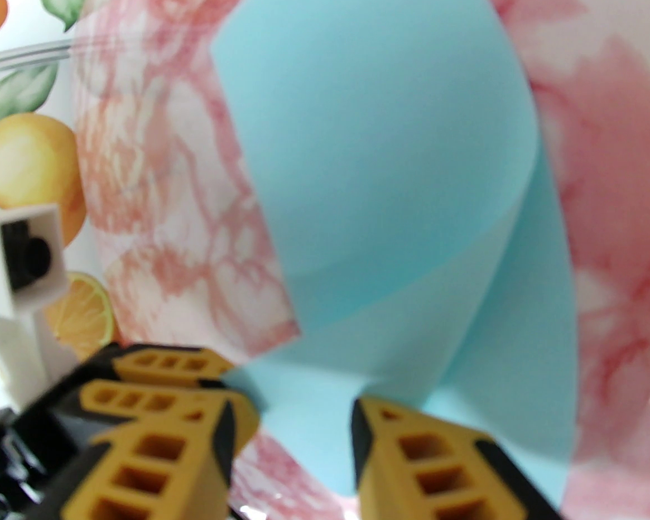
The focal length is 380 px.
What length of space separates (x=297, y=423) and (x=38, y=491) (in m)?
0.113

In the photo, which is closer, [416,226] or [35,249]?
[416,226]

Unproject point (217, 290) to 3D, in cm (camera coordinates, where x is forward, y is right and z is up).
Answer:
(19.2, -5.6, -1.6)

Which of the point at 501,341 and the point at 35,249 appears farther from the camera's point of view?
the point at 35,249

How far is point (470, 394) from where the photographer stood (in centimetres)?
9.2

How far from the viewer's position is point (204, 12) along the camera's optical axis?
12.9 cm

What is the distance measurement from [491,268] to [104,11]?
382 mm

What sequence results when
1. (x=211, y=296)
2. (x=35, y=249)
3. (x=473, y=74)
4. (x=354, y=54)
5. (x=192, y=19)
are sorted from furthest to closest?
(x=211, y=296) → (x=192, y=19) → (x=35, y=249) → (x=354, y=54) → (x=473, y=74)

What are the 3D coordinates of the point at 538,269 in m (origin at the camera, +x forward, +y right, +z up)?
(0.070, 0.046, -0.003)

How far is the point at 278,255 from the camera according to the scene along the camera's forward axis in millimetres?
140

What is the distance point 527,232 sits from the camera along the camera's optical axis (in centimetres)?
7.0

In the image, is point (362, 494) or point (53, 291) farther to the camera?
point (53, 291)

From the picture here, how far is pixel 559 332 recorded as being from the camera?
0.069 meters

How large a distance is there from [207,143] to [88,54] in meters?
0.332

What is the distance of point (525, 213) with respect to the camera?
69 mm

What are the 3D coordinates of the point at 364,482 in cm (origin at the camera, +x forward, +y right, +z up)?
(8.0, 1.1, -5.6)

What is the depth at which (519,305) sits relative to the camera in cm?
7.6

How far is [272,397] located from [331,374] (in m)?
0.027

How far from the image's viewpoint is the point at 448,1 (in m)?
0.063

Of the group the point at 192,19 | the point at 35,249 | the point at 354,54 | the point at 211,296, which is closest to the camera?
the point at 354,54

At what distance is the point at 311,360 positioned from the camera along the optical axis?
0.100 metres

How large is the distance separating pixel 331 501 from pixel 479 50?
0.212 m

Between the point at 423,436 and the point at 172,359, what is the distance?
0.352 ft
